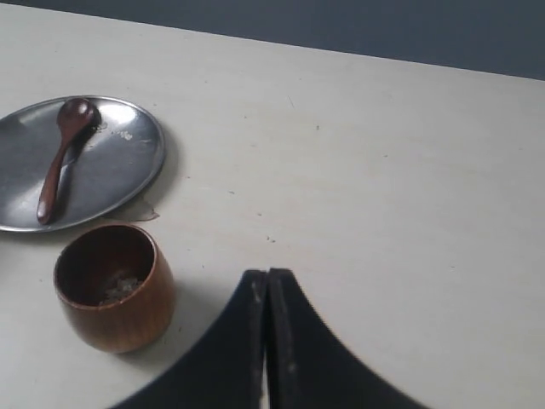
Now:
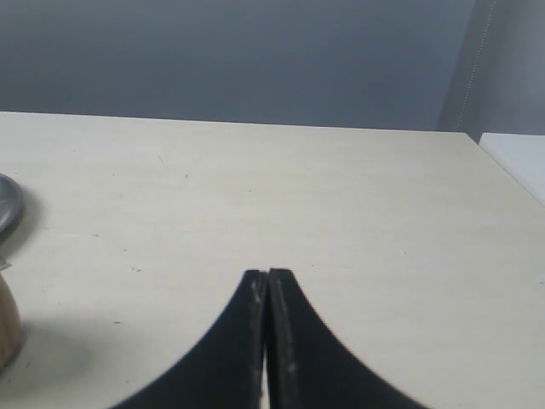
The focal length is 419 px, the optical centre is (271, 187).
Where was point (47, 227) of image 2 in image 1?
[187, 175]
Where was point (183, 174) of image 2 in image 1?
[314, 124]
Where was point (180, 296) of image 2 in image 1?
[313, 278]
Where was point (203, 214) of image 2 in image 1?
[334, 180]
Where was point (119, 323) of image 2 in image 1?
hidden
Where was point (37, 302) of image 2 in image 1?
[183, 262]
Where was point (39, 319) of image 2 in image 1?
[186, 281]
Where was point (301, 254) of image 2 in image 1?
[438, 248]
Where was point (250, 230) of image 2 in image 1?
[384, 209]
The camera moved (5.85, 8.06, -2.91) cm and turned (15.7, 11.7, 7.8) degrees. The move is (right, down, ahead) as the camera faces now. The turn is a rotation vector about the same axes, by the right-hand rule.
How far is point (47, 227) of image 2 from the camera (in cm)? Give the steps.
Match in image 1: (187, 175)
Lens distortion: small
Corrected for the turn = (187, 175) rotated by (-15.7, -11.7, -7.8) degrees = (95, 314)
Disparity in y = 314 - 227 = 87 px
Pixels from centre = 314 - 187 = 127 px
Depth = (focal length · move down - pixels from centre · move ahead) / disparity = (419 · 8.06 - 127 · (-2.91)) / 87 = (3377.14 - (-369.57)) / 87 = 3746.71 / 87 = 43.1 cm
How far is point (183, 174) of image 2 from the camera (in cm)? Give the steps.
Match in image 1: (314, 124)
Lens distortion: small
Corrected for the turn = (314, 124) rotated by (-15.7, -11.7, -7.8) degrees = (227, 240)
Disparity in y = 240 - 174 = 66 px
Pixels from centre = 240 - 187 = 53 px
Depth = (focal length · move down - pixels from centre · move ahead) / disparity = (419 · 8.06 - 53 · (-2.91)) / 66 = (3377.14 - (-154.23)) / 66 = 3531.37 / 66 = 53.5 cm
